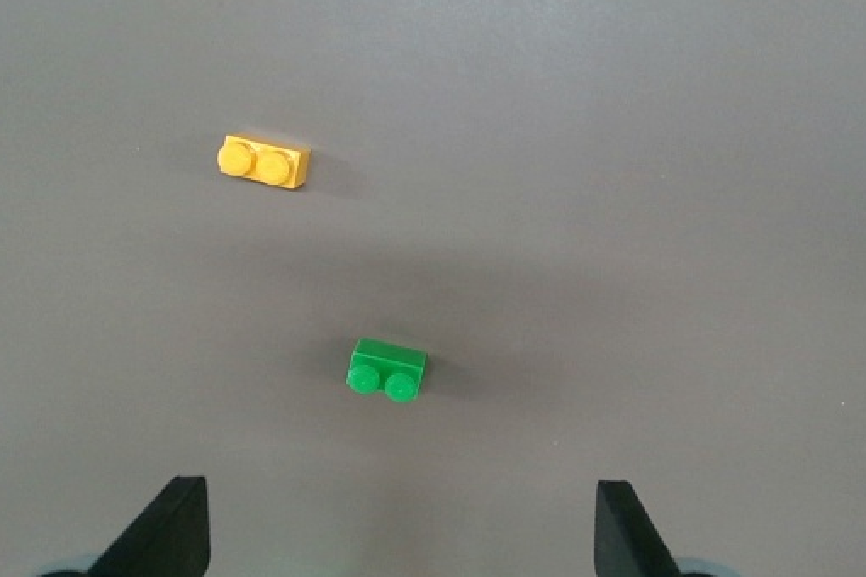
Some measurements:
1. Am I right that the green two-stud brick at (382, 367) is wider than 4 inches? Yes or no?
no
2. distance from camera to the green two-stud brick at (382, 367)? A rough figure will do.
22 inches
